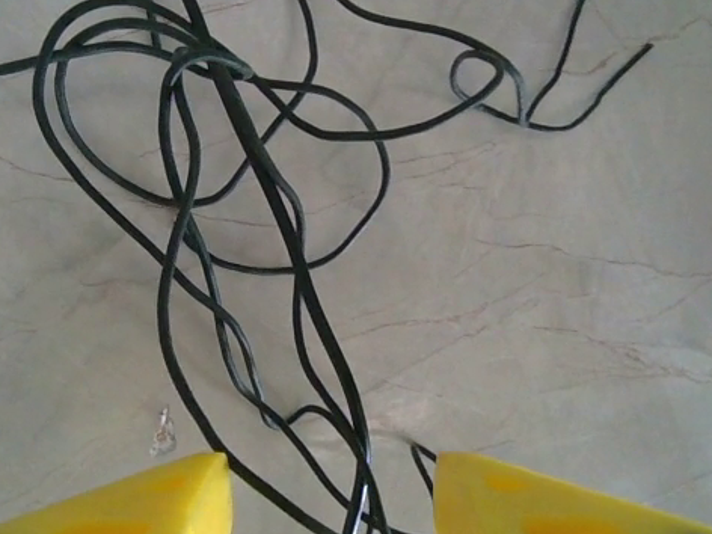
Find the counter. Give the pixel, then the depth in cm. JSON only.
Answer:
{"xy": [638, 349], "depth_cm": 19.4}

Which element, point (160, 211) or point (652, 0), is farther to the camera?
point (652, 0)

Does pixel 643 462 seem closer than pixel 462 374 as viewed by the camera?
No

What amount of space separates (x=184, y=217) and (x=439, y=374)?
8.2 centimetres

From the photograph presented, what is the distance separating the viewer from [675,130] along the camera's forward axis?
0.19 metres

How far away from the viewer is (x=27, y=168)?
116mm

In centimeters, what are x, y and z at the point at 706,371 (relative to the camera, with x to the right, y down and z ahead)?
(12.1, 3.6, 20.8)

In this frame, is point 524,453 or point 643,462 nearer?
point 524,453

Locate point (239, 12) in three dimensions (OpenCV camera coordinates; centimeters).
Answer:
(-2.6, -5.7, 13.2)

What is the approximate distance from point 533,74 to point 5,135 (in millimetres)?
134

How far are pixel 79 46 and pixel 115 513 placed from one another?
0.292 feet

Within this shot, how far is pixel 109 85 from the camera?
12.2 centimetres

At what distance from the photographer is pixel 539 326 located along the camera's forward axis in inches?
6.92

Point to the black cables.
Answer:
(231, 198)

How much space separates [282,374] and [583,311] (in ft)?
0.31

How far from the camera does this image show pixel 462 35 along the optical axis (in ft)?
0.51

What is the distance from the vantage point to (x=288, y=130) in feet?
0.46

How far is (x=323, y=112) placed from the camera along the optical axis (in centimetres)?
14.2

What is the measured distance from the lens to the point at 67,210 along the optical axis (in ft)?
0.39
